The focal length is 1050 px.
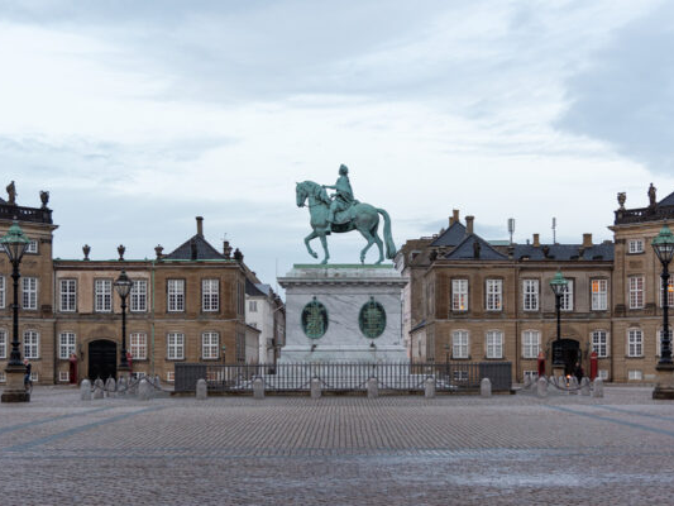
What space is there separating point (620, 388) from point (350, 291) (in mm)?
18840

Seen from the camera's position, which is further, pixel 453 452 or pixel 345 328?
pixel 345 328

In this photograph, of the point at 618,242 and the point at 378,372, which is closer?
the point at 378,372

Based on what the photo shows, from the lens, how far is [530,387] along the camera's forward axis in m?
41.1

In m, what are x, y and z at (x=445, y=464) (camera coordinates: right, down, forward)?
(1.63, 3.17, 15.69)

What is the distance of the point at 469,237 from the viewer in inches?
2876

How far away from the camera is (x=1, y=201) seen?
6507cm

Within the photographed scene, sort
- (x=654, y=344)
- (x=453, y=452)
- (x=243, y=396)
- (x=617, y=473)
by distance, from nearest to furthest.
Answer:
1. (x=617, y=473)
2. (x=453, y=452)
3. (x=243, y=396)
4. (x=654, y=344)

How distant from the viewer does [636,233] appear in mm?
66479

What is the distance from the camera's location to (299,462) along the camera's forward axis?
1612cm

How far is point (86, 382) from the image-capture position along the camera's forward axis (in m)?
36.1

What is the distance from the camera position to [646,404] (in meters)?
33.0

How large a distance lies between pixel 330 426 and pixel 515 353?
49.3m

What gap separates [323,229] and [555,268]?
35.2 m

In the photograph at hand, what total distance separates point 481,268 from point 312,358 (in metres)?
34.7

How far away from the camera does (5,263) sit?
63.0 meters

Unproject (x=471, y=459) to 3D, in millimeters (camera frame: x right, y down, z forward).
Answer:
(2092, 3227, 16340)

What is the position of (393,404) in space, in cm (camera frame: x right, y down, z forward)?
(172, 457, 3163)

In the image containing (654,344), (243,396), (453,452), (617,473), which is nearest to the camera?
(617,473)

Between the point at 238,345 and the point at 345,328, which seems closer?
the point at 345,328

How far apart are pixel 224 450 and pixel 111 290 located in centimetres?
5238

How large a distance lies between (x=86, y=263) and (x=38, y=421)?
1748 inches

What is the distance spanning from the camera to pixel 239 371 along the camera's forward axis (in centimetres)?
4057
